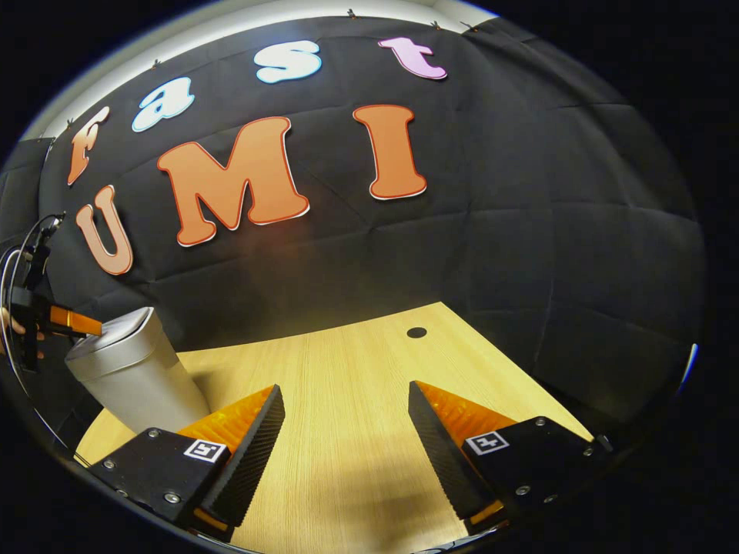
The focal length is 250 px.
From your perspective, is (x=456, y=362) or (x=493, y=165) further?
(x=493, y=165)

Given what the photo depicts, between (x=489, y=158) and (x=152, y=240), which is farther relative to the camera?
(x=489, y=158)

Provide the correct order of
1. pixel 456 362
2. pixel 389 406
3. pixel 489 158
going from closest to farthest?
pixel 389 406 → pixel 456 362 → pixel 489 158

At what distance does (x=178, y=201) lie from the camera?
45.5 centimetres

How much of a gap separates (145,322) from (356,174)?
57.9cm

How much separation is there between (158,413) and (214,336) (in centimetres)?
39.3

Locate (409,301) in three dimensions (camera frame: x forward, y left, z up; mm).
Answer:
(739, -124, -82)

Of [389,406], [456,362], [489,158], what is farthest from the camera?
[489,158]

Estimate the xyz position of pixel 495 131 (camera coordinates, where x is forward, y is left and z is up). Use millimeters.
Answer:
(595, -432, 532)

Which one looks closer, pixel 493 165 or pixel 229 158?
pixel 229 158

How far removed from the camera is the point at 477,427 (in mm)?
83

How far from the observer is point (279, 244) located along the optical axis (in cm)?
58.0

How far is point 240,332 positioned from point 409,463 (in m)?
0.602

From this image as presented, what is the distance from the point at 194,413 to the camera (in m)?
0.311

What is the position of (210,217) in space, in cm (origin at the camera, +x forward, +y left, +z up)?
(49.9, 38.4, 17.2)

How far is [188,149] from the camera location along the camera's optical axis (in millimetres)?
416

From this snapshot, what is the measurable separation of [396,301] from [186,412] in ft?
2.066

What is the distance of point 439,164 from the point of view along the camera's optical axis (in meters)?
0.617

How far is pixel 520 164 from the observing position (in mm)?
623

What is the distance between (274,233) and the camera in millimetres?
567

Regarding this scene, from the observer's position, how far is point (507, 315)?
2.666 feet

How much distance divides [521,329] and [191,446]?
1039 millimetres

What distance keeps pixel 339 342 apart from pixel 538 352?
2.859 feet
